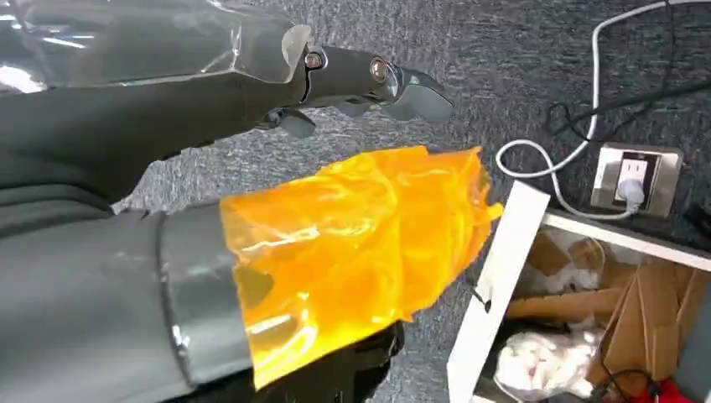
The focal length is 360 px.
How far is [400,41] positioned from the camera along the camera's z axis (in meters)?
0.66

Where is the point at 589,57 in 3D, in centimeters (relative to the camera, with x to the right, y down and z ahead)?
(38.1, -24.5, 59.6)

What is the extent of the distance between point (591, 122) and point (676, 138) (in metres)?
0.13

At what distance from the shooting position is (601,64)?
59.2cm

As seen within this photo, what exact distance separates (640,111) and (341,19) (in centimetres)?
54.4

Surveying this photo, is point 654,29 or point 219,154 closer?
point 654,29

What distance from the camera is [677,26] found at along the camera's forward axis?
0.56 meters

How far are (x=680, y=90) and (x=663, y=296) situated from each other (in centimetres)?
33.7

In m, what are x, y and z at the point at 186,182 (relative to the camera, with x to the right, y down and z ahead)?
(-0.390, -0.046, 0.798)

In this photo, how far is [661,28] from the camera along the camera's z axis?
569mm

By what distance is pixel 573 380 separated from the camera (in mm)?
583

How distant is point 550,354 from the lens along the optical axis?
584mm

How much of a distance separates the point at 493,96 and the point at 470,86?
4.4cm

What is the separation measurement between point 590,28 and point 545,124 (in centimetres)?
16.6

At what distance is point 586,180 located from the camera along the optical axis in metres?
0.63

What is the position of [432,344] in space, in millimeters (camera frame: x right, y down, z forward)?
(147, 294, 746)

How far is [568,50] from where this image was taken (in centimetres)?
60.1

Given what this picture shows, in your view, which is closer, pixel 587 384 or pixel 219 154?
pixel 587 384

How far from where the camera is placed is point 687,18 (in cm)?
56.2

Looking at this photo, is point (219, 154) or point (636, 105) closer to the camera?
point (636, 105)

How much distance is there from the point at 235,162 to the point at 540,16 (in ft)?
2.09
